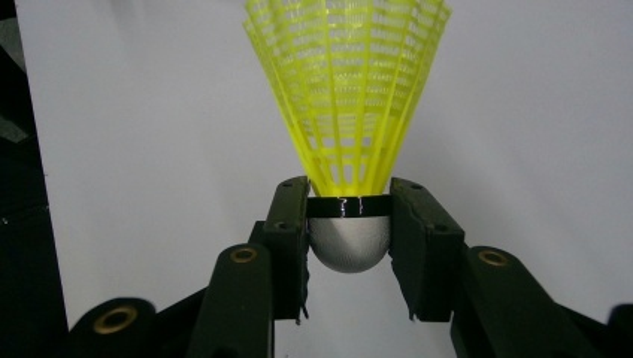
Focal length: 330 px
closer to viewer the spot at (47, 94) vs the spot at (224, 234): the spot at (224, 234)
the spot at (47, 94) / the spot at (84, 273) distance: 168 mm
real distance the spot at (224, 234) to the spot at (578, 340): 202 mm
farther one between the spot at (333, 67) and the spot at (84, 273): the spot at (84, 273)
dist the spot at (333, 67) to the spot at (497, 237): 178 mm
viewer distance to the spot at (590, 257): 195 mm
